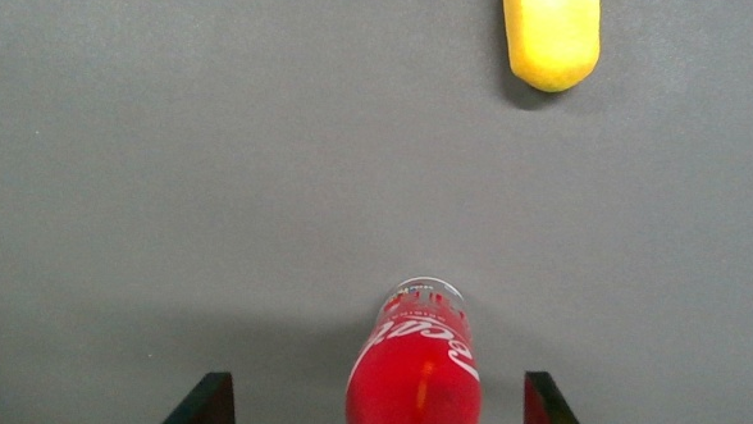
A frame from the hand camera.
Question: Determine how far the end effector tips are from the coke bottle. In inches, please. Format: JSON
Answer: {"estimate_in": 0.6}

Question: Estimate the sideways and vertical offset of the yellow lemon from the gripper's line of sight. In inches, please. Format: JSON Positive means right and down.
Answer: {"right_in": 3.2, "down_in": -5.5}

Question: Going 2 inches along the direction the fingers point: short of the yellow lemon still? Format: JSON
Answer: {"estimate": true}

